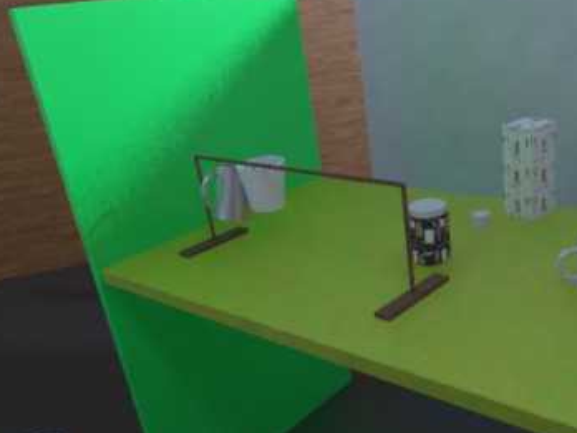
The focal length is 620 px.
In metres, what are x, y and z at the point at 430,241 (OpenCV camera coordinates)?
(0.246, 0.042, 1.063)

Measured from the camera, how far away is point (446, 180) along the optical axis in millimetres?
1757

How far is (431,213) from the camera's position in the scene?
1.049 metres

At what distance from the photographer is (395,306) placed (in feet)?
3.090

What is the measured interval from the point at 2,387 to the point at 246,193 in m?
1.572

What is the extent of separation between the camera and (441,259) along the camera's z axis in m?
1.076

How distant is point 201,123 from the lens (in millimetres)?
1458

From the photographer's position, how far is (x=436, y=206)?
1061mm

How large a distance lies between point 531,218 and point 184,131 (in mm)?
767

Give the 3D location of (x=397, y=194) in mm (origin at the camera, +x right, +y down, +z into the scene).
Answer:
(264, -53, 1499)

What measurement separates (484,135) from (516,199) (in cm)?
44.1

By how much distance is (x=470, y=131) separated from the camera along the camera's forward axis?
165.4cm

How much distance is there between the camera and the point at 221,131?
1499mm

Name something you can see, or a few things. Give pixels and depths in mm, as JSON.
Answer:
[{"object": "cup", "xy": [264, 184], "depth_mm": 1192}, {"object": "box", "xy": [529, 168], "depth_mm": 1176}]
